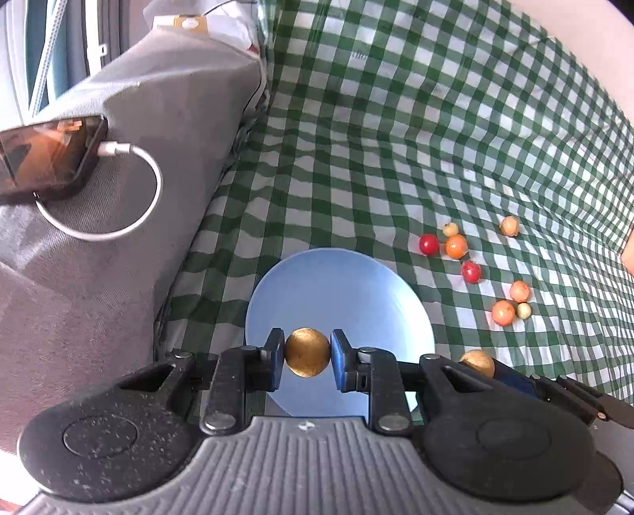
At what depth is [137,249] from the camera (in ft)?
0.554

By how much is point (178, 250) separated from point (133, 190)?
78mm

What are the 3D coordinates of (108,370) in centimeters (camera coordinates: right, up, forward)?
(-11.4, -6.1, 13.2)

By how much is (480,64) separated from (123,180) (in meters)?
0.628

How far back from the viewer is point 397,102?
490mm

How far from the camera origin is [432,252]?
38.6 centimetres

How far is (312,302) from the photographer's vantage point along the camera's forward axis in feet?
0.964

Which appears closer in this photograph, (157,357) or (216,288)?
(157,357)

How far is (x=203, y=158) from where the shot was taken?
0.266 m

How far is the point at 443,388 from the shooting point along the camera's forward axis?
0.072 meters

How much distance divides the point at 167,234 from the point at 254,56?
0.296 metres

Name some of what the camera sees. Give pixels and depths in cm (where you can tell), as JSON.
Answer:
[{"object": "grey cushion", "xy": [119, 198], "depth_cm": 15.6}, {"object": "phone", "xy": [44, 159]}, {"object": "light blue plate", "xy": [337, 285], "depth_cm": 31.0}, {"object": "golden-brown round fruit", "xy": [307, 353], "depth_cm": 12.8}]

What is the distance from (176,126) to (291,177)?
0.669 feet

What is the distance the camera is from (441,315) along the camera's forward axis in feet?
1.090

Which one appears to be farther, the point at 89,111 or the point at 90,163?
the point at 89,111

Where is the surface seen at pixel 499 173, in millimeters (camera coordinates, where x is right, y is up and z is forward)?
(440, 210, 557)

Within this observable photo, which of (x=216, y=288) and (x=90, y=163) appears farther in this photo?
(x=216, y=288)

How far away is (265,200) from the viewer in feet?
1.183
